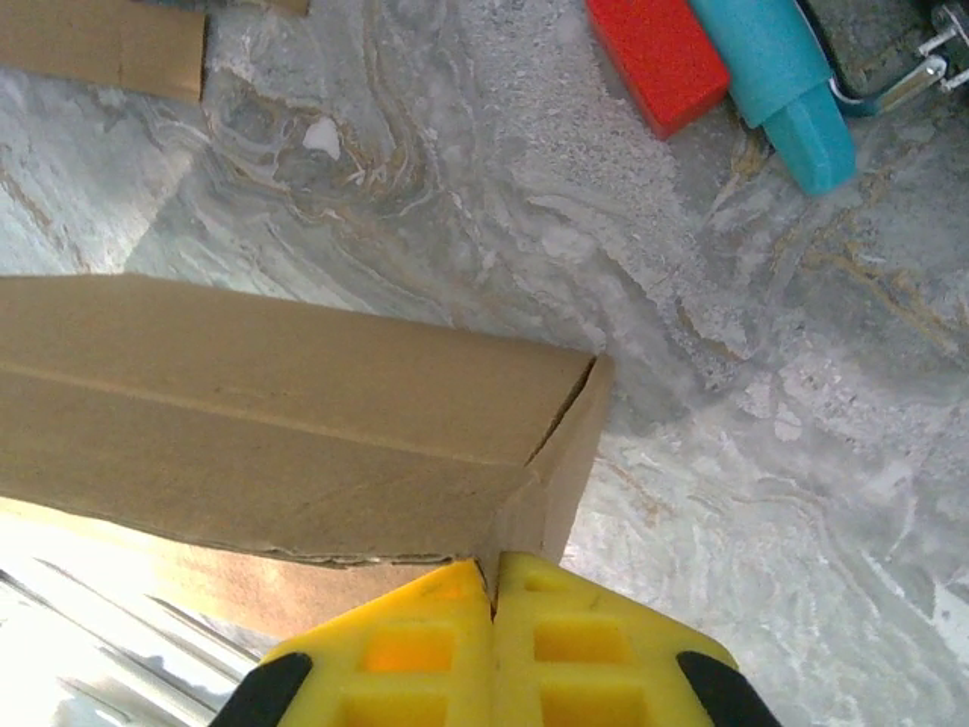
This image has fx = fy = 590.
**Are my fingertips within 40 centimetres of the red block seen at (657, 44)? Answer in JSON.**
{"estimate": true}

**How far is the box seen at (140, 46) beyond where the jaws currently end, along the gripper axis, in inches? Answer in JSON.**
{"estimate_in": 11.1}

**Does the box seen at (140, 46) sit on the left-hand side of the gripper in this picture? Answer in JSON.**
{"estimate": true}

